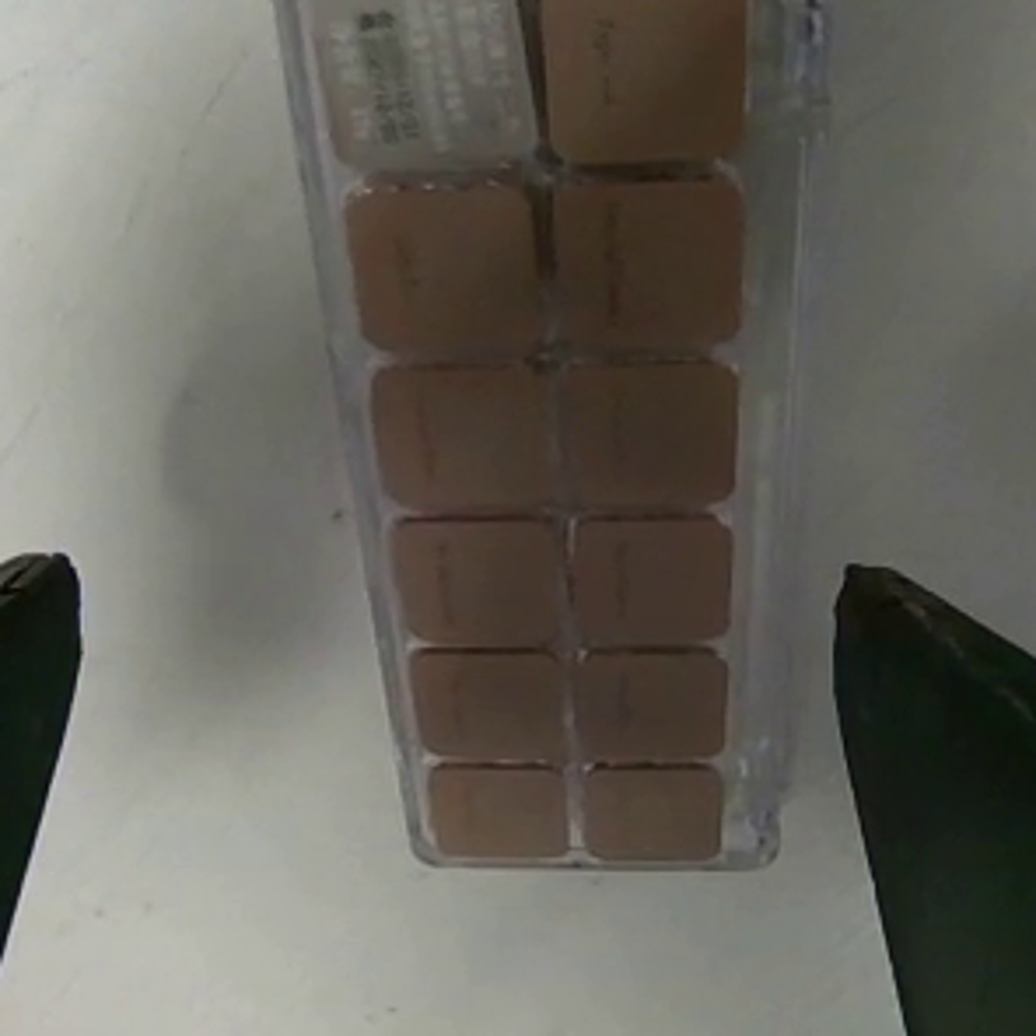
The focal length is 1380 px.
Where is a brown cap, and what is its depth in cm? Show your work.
Position in the image: (645, 36)
Opposite edges: (547, 59), (747, 59)
Apparent size = 747 - 547 = 200 px
Actual size: about 1.8 cm
Depth = focal length * actual size / apparent size = 1380 * 1.8 / 200 = 12.4 cm
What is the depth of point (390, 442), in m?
0.152
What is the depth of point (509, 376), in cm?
14.4
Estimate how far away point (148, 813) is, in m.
0.212
